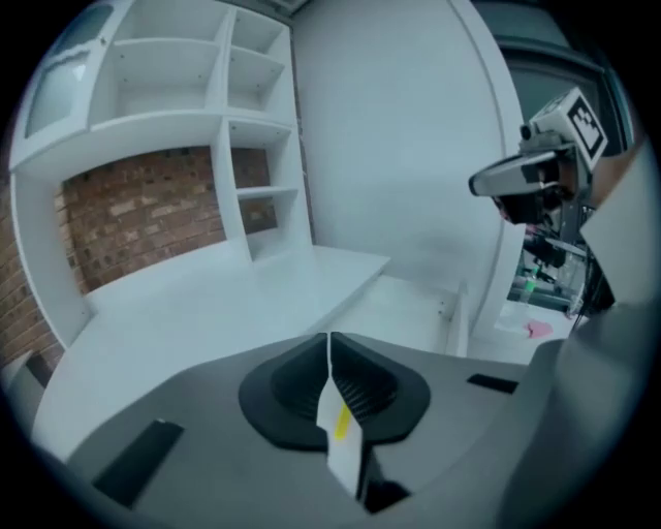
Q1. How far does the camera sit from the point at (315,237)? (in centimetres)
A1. Around 112.6 cm.

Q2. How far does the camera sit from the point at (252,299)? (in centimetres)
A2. Around 32.2 cm.

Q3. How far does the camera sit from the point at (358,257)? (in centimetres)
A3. Around 50.7 cm.

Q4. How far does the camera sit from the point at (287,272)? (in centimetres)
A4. Around 44.2 cm.

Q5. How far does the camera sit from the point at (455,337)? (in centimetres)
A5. Around 22.6 cm.

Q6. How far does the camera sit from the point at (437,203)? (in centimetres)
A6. Around 56.8 cm.

